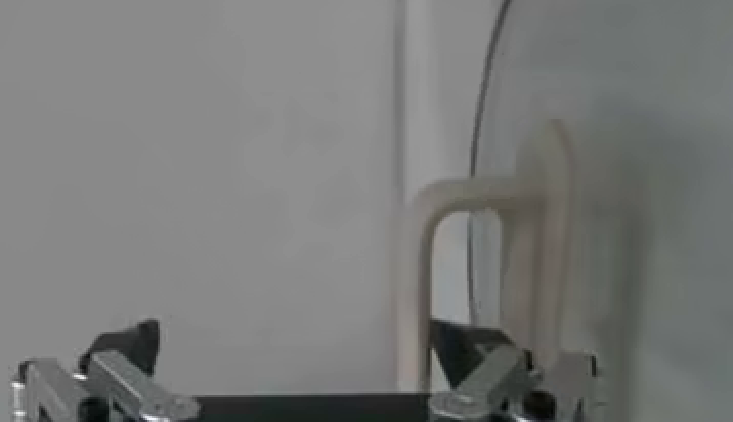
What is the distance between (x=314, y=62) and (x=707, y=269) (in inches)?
15.24

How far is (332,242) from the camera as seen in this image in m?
0.57

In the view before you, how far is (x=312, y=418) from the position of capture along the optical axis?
17.2cm

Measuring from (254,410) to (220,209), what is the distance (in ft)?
1.30

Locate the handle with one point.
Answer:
(484, 230)

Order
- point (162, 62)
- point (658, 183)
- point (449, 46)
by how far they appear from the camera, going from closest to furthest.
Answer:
point (658, 183) → point (449, 46) → point (162, 62)

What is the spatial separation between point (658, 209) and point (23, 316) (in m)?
0.52

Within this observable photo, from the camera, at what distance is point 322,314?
0.59 meters

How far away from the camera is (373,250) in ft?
1.91

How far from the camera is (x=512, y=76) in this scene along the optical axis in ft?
1.02

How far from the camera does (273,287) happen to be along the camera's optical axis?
57.9cm

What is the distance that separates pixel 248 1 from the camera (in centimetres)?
51.7

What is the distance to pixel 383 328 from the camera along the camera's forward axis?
0.60 meters

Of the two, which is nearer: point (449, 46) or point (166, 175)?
point (449, 46)

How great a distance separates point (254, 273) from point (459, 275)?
211 mm

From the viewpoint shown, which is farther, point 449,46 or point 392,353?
point 392,353

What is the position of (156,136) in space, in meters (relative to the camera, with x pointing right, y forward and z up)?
(-0.172, 0.533, 0.061)

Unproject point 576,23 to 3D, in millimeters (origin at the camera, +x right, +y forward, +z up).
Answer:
(74, 253, 67)
